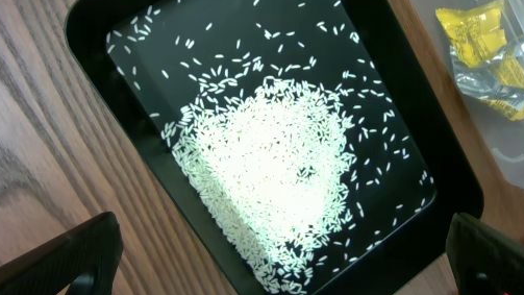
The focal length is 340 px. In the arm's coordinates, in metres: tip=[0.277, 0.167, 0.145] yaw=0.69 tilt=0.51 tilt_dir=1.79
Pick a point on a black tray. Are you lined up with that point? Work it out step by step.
Black tray: at (104, 9)
Going straight down, the gripper lands at: (233, 155)
Error right in the image: about -0.080 m
Error up in the image: about 0.092 m
Image right, in the arm's axes = (cos(yaw), sin(yaw)) = (cos(0.69), sin(0.69)) = (0.771, 0.637)
Image up, in the arm's axes = (-sin(yaw), cos(yaw)) = (-0.637, 0.771)
Move = error right * image right + error up * image up = -0.080 * (0.771, 0.637) + 0.092 * (-0.637, 0.771) = (-0.120, 0.020) m
Goal = tip + move = (0.277, 0.167) + (-0.120, 0.020) = (0.157, 0.187) m
Length of the move = sqrt((-0.120)^2 + 0.020^2) = 0.122 m
Lined up (within 0.02 m)? 0.122 >= 0.02, so no
